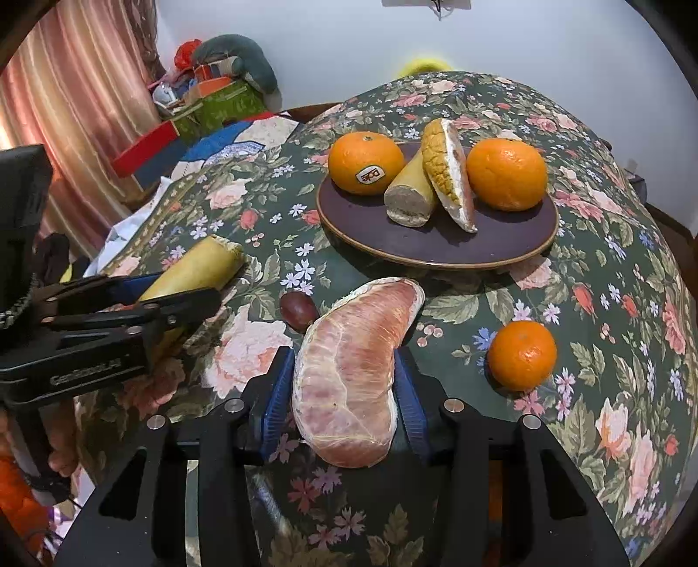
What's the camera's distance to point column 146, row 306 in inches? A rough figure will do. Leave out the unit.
4
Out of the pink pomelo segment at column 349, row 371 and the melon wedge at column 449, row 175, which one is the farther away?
melon wedge
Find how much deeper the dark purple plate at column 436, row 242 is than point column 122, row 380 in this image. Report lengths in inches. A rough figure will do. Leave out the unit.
4
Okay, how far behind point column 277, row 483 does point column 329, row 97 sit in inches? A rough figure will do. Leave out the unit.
46
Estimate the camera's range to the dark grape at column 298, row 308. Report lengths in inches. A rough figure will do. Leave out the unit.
6
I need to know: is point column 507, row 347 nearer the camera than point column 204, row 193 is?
Yes
